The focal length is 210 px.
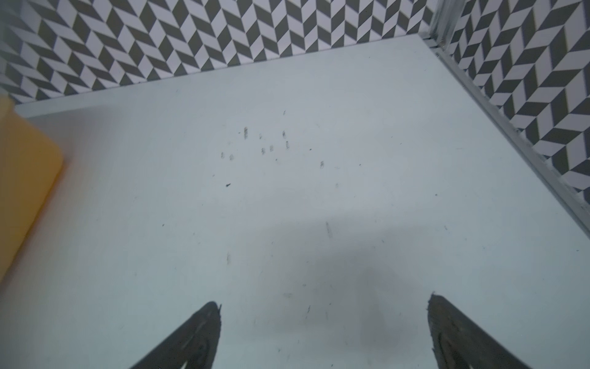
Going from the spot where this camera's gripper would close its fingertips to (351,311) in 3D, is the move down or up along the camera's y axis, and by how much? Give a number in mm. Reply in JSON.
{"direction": "down", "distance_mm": 41}

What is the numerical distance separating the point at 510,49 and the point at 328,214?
14.24 inches

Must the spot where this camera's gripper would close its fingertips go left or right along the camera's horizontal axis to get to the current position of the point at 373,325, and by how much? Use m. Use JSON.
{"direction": "right", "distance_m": 0.051}

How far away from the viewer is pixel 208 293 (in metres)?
0.175

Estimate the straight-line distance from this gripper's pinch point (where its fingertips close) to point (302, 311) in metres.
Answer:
0.082

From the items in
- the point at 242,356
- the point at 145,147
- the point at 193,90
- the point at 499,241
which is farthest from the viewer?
the point at 193,90

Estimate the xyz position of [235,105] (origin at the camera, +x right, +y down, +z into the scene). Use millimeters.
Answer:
(-98, -117, 314)

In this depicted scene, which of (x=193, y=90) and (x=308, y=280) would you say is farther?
(x=193, y=90)

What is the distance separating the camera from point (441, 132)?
263mm

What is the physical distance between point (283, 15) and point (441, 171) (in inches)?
13.43

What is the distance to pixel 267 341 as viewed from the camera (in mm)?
155

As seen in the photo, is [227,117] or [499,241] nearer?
[499,241]

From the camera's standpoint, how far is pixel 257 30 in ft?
1.189

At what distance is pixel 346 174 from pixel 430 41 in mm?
377

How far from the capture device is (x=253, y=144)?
266mm

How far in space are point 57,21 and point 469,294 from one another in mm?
626

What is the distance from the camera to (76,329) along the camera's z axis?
16.9cm

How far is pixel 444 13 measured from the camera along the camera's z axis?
38.8cm

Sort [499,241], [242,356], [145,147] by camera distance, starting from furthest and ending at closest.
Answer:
[145,147], [499,241], [242,356]

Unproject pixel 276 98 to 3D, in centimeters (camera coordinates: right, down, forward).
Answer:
(-3.6, -12.8, 31.7)

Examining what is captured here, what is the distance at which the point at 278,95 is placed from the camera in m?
0.321

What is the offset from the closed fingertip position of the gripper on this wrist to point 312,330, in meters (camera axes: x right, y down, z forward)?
(0.004, 0.051, 0.065)

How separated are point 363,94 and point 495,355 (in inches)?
11.97

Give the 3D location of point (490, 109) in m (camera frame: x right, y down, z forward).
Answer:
(0.294, -0.114, 0.320)

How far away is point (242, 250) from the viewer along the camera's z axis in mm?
192

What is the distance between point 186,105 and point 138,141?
84 millimetres

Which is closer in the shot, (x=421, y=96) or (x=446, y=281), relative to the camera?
(x=446, y=281)
